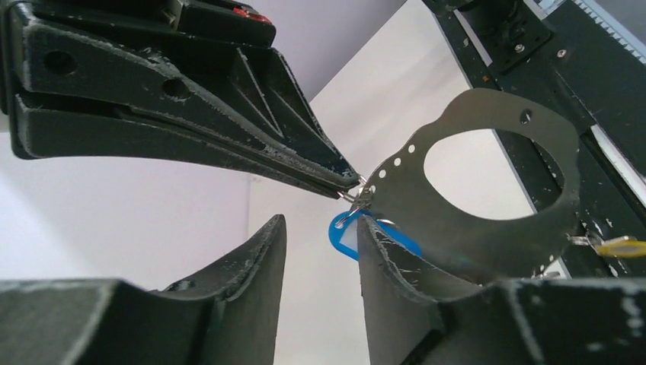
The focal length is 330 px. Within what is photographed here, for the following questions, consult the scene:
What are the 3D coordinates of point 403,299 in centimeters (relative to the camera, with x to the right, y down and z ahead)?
(1.5, 2.2, 6.2)

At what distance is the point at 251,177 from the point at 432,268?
102.3 centimetres

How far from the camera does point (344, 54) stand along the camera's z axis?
860 mm

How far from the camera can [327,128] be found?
78.6 centimetres

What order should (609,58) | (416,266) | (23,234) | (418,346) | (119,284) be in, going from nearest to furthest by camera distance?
(119,284)
(418,346)
(416,266)
(609,58)
(23,234)

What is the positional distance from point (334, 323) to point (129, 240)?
0.510 metres

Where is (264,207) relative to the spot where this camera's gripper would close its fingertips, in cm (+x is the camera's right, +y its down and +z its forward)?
(-16.7, 4.8, 77.1)

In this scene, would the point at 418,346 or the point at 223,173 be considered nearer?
the point at 418,346

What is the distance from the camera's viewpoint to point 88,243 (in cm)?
68.9

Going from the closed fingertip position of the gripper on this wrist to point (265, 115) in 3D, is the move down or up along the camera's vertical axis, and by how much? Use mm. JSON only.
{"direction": "up", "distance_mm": 48}

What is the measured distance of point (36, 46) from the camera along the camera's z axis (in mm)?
93

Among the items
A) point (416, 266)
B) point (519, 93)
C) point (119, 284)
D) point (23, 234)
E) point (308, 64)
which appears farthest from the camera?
point (308, 64)

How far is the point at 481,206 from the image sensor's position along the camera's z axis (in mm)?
421

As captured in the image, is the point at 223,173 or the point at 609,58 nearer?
the point at 609,58

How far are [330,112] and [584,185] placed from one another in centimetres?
55.5

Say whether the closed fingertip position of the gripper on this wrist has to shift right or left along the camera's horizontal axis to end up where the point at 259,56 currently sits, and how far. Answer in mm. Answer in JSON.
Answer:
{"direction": "left", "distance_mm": 30}

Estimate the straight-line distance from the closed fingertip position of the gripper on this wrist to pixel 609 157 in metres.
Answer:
0.342

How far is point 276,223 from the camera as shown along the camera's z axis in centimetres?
13.1

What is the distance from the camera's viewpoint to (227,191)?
99.3cm

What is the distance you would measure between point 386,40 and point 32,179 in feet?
2.650

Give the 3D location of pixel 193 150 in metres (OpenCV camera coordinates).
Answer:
(-0.054, -0.014, 0.133)

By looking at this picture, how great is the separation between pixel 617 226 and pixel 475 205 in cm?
14.6

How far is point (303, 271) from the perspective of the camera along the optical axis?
683 mm

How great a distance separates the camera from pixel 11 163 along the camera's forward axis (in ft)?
2.204

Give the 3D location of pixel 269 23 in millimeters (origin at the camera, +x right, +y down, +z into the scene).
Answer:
(-27, -78, 159)

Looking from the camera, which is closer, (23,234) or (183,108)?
(183,108)

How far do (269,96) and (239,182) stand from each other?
91.6 cm
